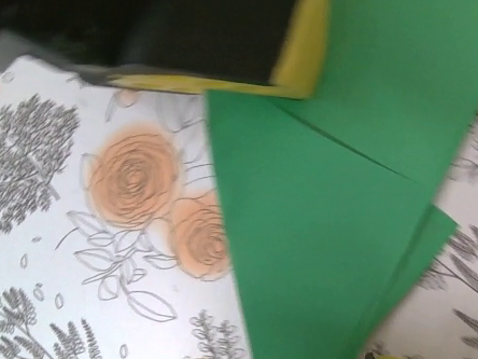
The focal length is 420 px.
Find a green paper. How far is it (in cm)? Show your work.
Location: (323, 222)
Opposite edges: (237, 284), (412, 248)
Span in pixels = √((412 - 237)² + (284 - 248)²) = 179 px
True span ≈ 5.9 cm
Depth = focal length · true span / span in pixels = 420 · 5.9 / 179 = 13.8 cm
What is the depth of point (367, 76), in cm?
14.8
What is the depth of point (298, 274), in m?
0.138
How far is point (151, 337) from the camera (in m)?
0.146
